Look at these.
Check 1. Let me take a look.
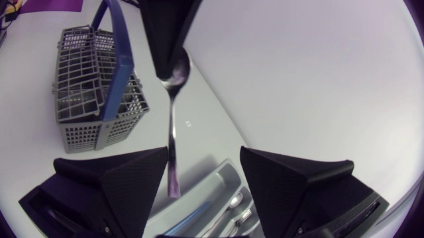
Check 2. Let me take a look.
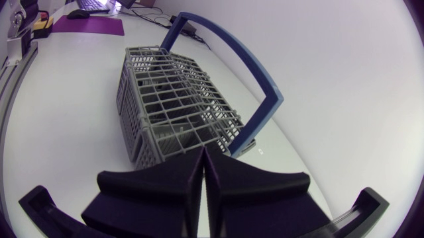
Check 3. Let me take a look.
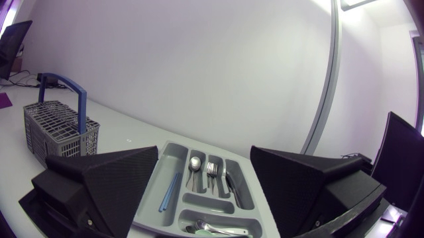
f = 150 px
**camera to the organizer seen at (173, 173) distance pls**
17.2 inches.

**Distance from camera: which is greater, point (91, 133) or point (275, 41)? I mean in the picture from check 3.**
Point (275, 41).

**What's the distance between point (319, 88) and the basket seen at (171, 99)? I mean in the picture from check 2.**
24.0 inches.

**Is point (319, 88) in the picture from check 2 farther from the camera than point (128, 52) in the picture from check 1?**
Yes.

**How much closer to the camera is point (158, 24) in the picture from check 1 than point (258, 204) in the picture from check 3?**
12.0 inches.

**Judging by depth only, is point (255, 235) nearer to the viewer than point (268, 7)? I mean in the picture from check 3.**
Yes.

